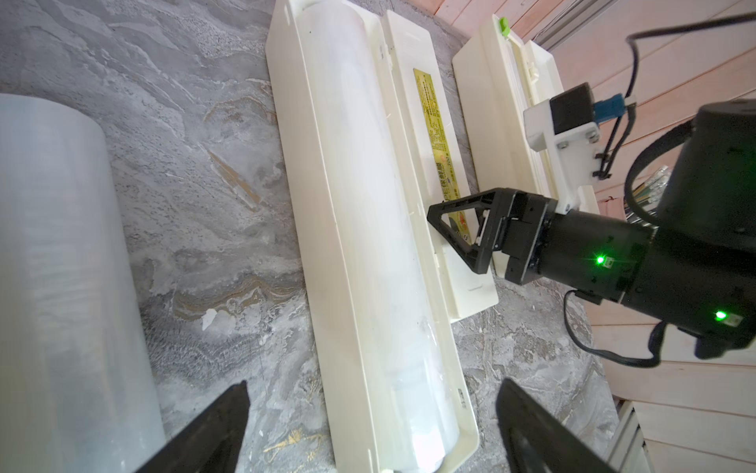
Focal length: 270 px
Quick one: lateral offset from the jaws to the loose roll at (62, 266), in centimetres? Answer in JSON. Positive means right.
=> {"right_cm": -13.1}
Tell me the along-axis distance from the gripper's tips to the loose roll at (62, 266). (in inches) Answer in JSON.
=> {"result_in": 1.3}
